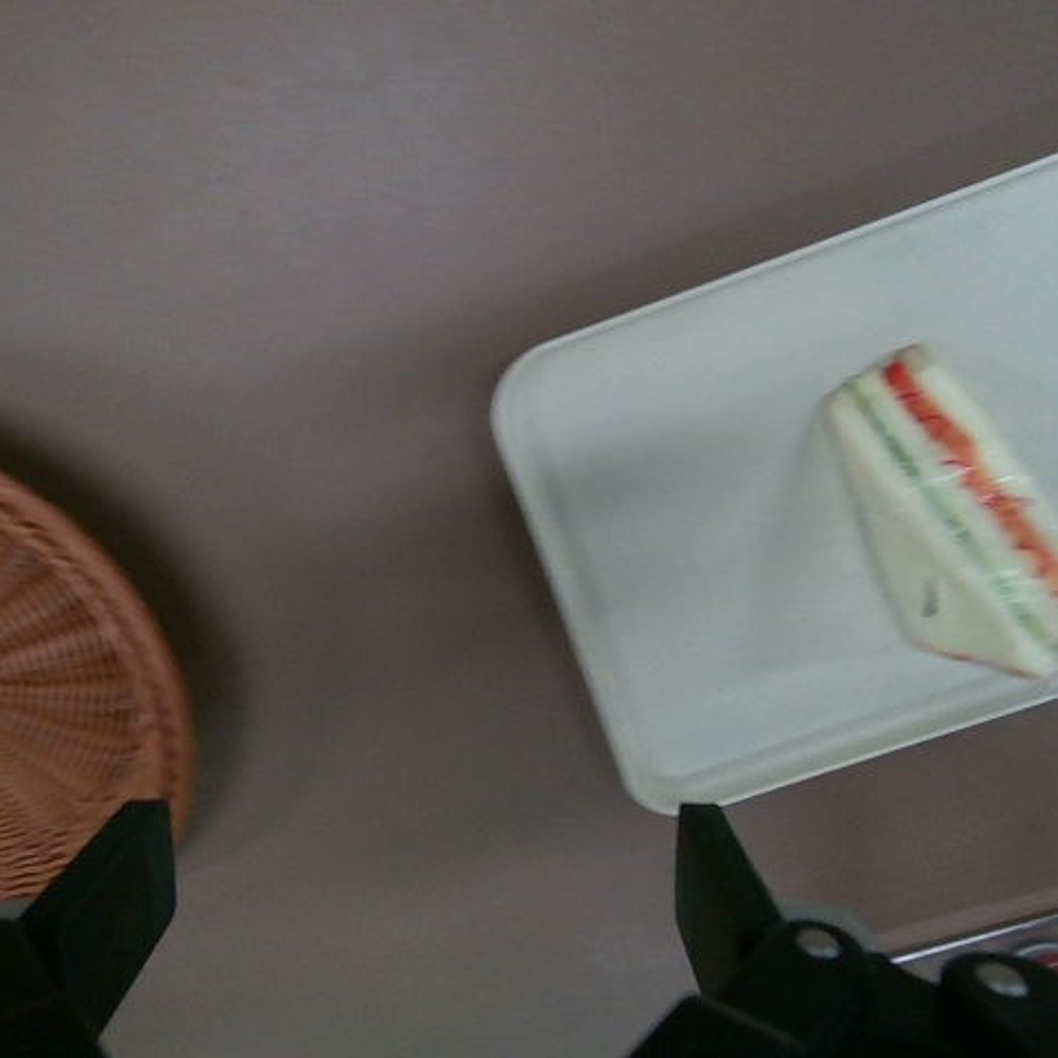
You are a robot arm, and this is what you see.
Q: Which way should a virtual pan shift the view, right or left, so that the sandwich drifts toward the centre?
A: Right.
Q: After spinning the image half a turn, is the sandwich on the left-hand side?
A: Yes.
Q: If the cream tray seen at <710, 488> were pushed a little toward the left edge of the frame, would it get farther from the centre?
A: No.
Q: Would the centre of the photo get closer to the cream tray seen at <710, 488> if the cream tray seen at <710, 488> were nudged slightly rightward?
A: No.
